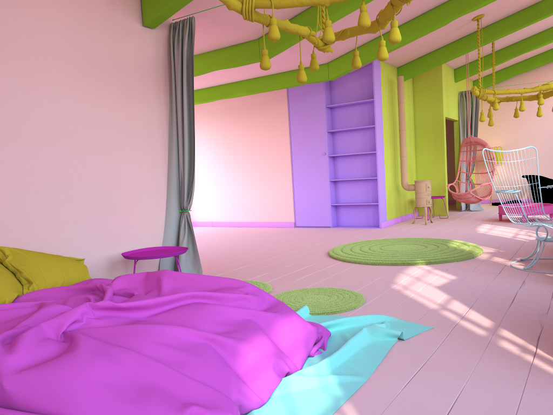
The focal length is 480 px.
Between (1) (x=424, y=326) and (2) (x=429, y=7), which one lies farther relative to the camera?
(2) (x=429, y=7)

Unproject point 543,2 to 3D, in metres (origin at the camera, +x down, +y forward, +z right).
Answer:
(-3.54, 8.07, 4.50)

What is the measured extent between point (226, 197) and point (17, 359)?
886 cm

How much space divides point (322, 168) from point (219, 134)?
2706 millimetres

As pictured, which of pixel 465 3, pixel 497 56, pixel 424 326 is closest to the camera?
pixel 424 326

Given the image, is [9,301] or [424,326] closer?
[9,301]

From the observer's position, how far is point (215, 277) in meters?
3.03

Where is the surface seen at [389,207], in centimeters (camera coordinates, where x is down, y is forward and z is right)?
(-10, 914, 216)

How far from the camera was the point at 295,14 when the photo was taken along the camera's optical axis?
611cm

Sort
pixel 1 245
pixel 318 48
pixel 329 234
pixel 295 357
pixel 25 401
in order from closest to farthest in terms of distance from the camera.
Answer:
pixel 25 401 < pixel 295 357 < pixel 1 245 < pixel 318 48 < pixel 329 234

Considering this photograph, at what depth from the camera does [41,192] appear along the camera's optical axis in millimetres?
3950

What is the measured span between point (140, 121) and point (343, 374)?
132 inches

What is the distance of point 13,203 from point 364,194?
21.5 feet

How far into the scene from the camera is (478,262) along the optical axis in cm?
524

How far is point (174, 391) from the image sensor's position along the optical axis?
75.5 inches

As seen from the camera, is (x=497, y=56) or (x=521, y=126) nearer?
(x=497, y=56)

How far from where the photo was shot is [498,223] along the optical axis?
8424mm

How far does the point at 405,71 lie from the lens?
946 centimetres

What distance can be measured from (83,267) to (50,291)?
714 millimetres

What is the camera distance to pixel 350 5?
5.73 metres

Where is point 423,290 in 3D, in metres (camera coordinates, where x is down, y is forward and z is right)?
(0.68, 4.18, 1.28)

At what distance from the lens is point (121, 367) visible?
1.94 meters

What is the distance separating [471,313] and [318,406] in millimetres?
1759
